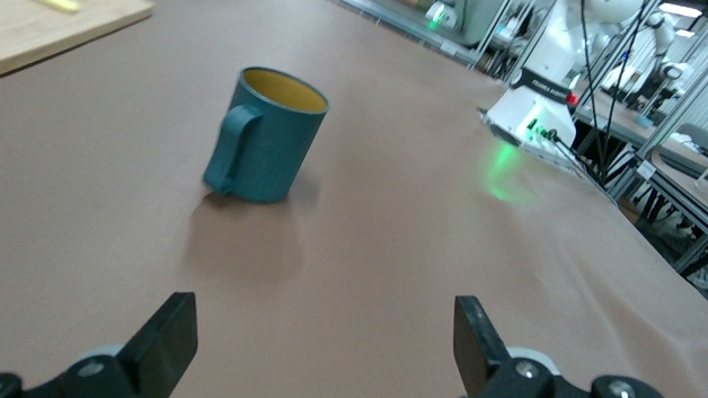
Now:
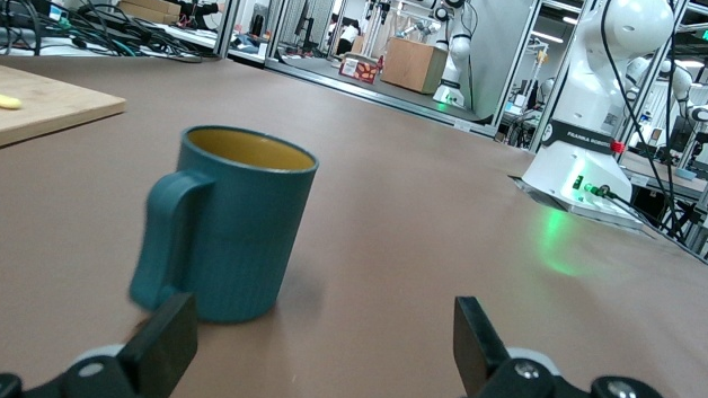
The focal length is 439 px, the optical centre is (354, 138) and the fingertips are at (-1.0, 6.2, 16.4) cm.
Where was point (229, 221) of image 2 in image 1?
[268, 141]
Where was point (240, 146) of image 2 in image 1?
[277, 86]
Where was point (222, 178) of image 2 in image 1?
[268, 114]
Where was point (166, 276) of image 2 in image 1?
[228, 171]
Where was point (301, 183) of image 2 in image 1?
[317, 121]
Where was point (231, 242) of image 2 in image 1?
[268, 153]
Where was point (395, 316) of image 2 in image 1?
[366, 213]
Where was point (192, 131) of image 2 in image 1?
[246, 75]
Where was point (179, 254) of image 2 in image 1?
[236, 158]
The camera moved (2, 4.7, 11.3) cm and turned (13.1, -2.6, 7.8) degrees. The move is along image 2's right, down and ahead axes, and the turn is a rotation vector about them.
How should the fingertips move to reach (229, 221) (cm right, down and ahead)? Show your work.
In image 1: (268, 141)
Lens distortion: small
Corrected for the turn = (268, 141) rotated by (-13.1, 2.6, -7.8) degrees = (294, 253)
Disparity in x = 294 - 229 = 65 px
Pixels from centre = 294 - 354 = -60 px
Depth = (focal length * move right - pixels from centre * move ahead) / disparity = (439 * 2 - (-60) * 11.3) / 65 = (878 - (-678)) / 65 = 1556 / 65 = 23.9 cm
Right of the camera = (x - centre x) * depth / focal length = (229 - 354) * 23.9 / 439 = -6.8 cm
Down from the camera = (y - centre y) * depth / focal length = (221 - 138) * 23.9 / 439 = 4.5 cm
Offset = (right, down, depth) - fingertips = (-6.8, 4.5, 23.9) - (-1.0, 6.2, 16.4) = (-5.8, -1.7, 7.5) cm
Between the fingers? no
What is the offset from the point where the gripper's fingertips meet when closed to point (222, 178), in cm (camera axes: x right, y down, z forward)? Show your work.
In image 1: (268, 114)
Lens distortion: small
Corrected for the turn = (268, 114) rotated by (-13.1, 2.6, -7.8) degrees = (292, 225)
Disparity in x = 292 - 222 = 70 px
Pixels from centre = 292 - 354 = -62 px
Depth = (focal length * move right - pixels from centre * move ahead) / disparity = (439 * 2 - (-62) * 11.3) / 70 = (878 - (-700.6)) / 70 = 1578.6 / 70 = 22.6 cm
Right of the camera = (x - centre x) * depth / focal length = (222 - 354) * 22.6 / 439 = -6.8 cm
Down from the camera = (y - centre y) * depth / focal length = (178 - 138) * 22.6 / 439 = 2.1 cm
Offset = (right, down, depth) - fingertips = (-6.8, 2.1, 22.6) - (-1.0, 6.2, 16.4) = (-5.8, -4.1, 6.2) cm
Between the fingers? no
